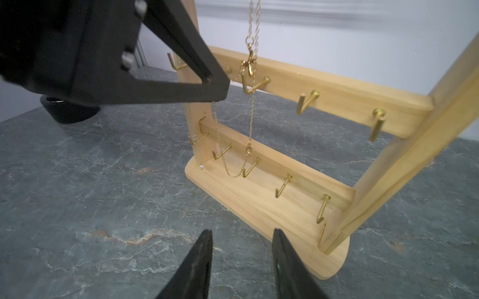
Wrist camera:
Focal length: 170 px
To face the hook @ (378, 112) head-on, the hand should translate 8.2 centimetres right and 5.9 centimetres up.
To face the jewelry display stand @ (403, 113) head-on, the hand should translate 9.2 centimetres right and 6.0 centimetres up.
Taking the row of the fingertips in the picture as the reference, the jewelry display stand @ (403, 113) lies above it.
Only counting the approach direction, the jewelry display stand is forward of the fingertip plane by 3.2 centimetres.
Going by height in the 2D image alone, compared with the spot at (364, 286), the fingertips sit higher.
